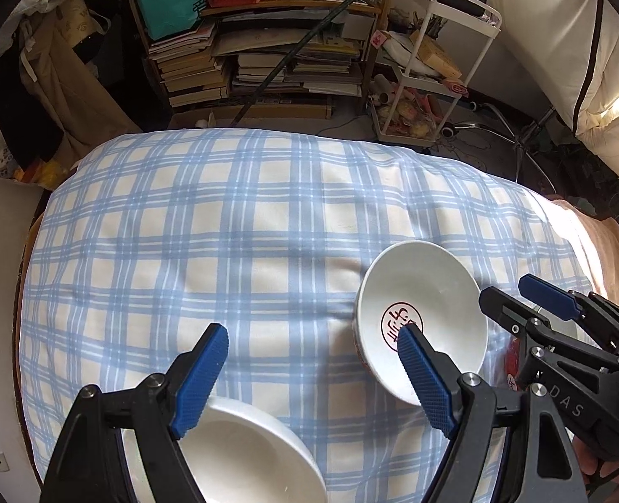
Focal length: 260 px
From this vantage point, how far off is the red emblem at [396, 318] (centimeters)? 19.6 cm
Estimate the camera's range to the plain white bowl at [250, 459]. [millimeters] 148 mm
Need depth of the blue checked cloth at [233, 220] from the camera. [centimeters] 21.5 cm
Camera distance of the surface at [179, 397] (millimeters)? 67 mm
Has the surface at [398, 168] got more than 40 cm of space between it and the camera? No
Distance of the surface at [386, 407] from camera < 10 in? Yes
